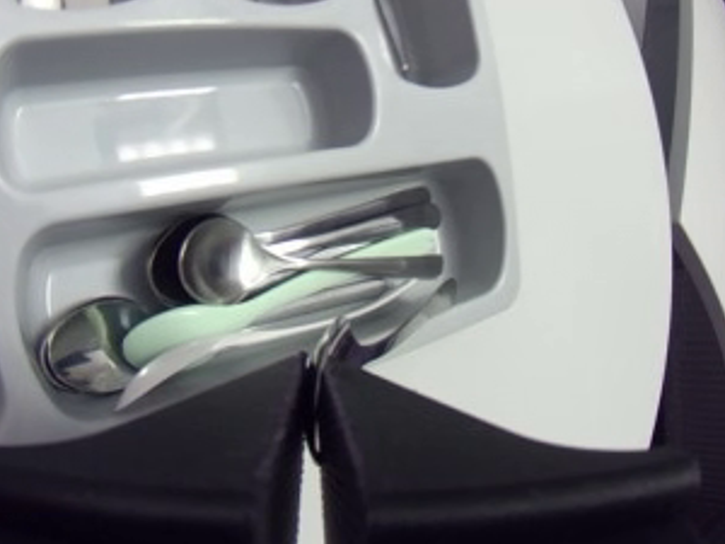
Length of the straight line joining pixel (571, 438) and pixel (561, 90) (cm)? Leave out the unit.

22.1

Do you think pixel (535, 296) or pixel (392, 187) is closer to the camera?

pixel (392, 187)

How distant is pixel (392, 187) from pixel (535, 296) (cm)? Leave out the unit.

11.7

Work out how far pixel (143, 213) is from the camera's viewpoint. Report lengths in cm. Leave out the unit.

14.7

